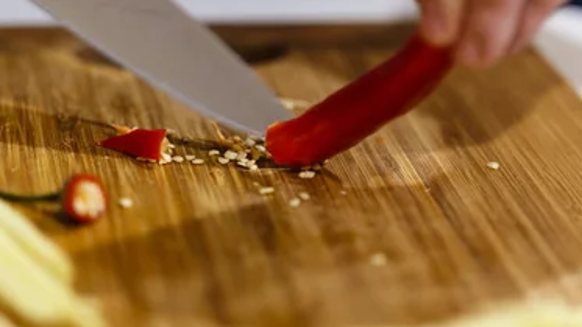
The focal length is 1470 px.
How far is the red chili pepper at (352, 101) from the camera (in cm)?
37.5
